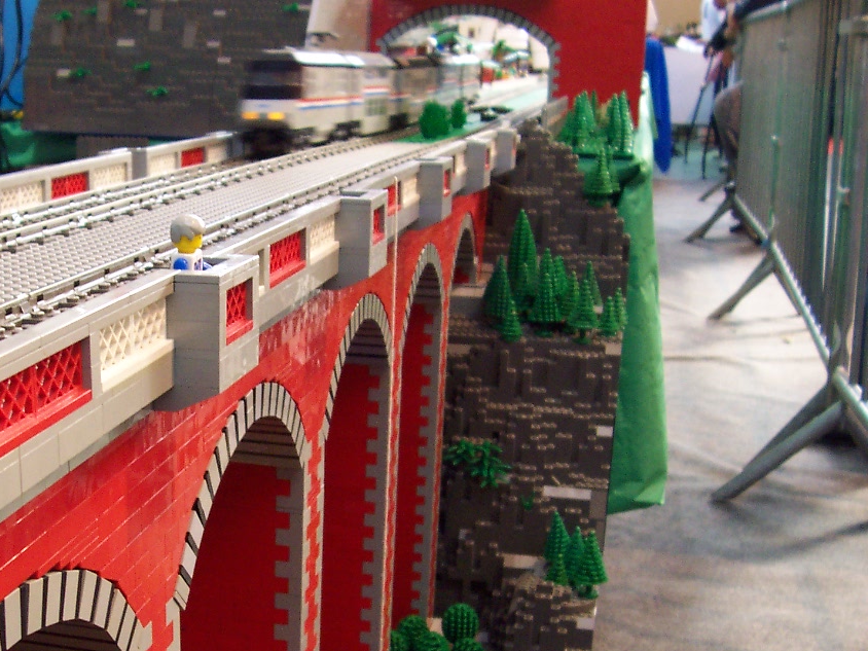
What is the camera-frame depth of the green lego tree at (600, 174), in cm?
140.0
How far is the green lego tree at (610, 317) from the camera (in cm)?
129.0
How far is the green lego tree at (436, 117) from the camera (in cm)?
156.0
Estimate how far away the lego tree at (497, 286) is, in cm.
135.0
